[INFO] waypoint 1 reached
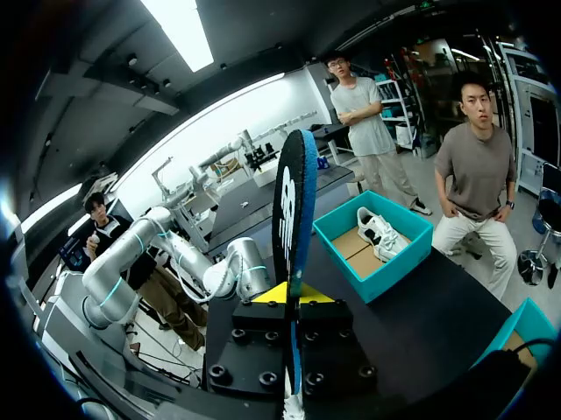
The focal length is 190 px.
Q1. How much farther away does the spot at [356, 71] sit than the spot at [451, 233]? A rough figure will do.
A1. Approx. 1.9 m.

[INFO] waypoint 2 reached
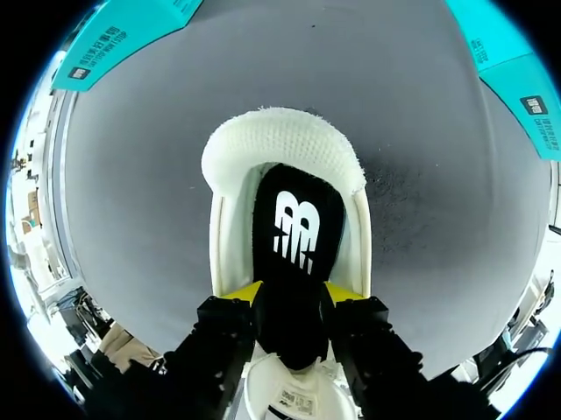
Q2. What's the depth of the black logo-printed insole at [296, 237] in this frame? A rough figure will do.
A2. Approx. 0.1 m.

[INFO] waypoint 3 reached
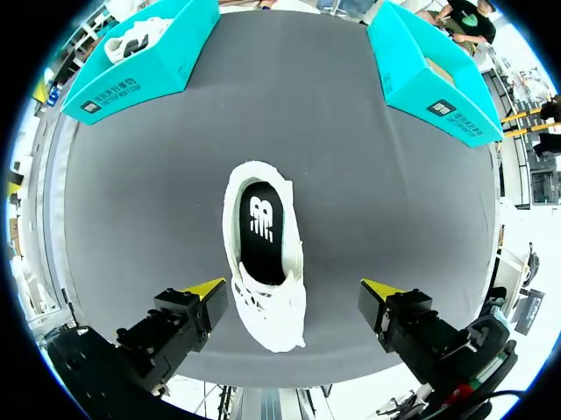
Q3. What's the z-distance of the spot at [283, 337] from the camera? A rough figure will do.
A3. Approx. 0.2 m.

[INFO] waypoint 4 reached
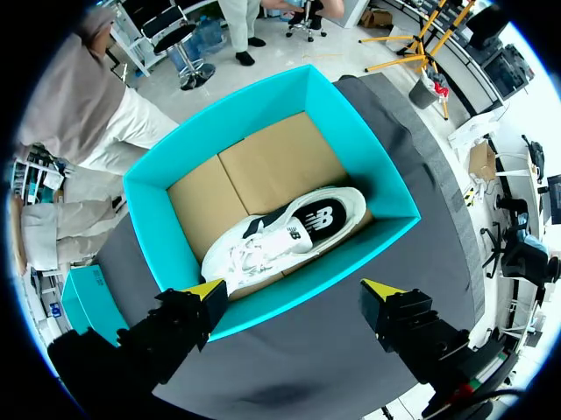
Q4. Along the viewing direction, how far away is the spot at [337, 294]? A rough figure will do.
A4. Approx. 0.3 m.

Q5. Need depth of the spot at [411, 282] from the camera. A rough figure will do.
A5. Approx. 0.3 m.

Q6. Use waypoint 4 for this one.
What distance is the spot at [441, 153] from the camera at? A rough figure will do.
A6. Approx. 0.4 m.

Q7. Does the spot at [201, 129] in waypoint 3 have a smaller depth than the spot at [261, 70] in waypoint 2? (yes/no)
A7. No.

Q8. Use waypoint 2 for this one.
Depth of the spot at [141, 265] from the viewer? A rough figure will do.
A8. Approx. 0.2 m.

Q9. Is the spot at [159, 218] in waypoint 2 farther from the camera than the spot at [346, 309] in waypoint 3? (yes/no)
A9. No.

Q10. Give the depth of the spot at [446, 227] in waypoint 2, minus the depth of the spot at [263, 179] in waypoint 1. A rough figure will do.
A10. -1.8 m.

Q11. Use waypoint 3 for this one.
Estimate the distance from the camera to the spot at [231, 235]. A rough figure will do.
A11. Approx. 0.2 m.

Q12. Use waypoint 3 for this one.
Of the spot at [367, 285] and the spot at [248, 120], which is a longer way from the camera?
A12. The spot at [248, 120].

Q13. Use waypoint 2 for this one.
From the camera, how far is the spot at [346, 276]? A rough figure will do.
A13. Approx. 0.1 m.

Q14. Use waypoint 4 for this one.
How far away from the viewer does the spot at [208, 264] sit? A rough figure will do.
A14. Approx. 0.3 m.

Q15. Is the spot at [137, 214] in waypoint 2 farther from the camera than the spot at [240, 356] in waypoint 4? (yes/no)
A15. No.

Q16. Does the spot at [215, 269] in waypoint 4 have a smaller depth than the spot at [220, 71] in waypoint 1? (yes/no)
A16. Yes.

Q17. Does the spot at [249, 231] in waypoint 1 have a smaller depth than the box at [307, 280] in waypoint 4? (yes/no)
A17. No.

